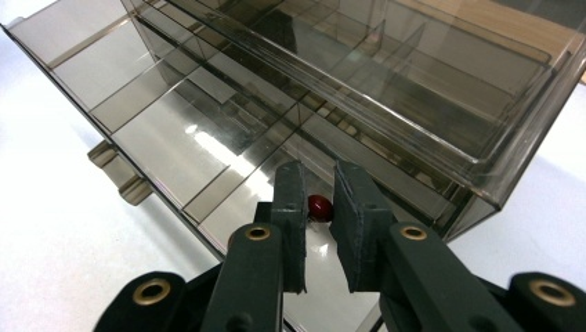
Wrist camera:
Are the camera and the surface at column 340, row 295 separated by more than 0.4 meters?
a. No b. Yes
a. No

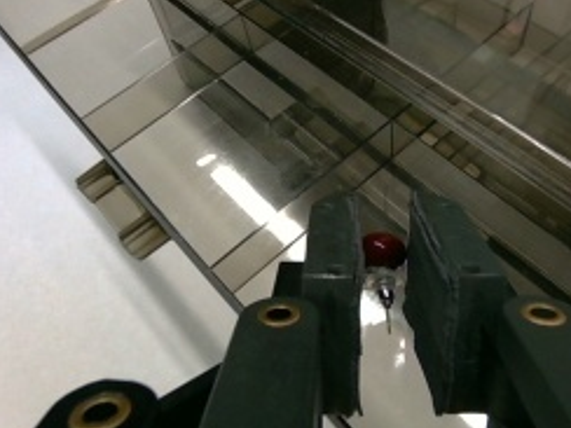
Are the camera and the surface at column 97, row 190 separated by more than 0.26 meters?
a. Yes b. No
b. No

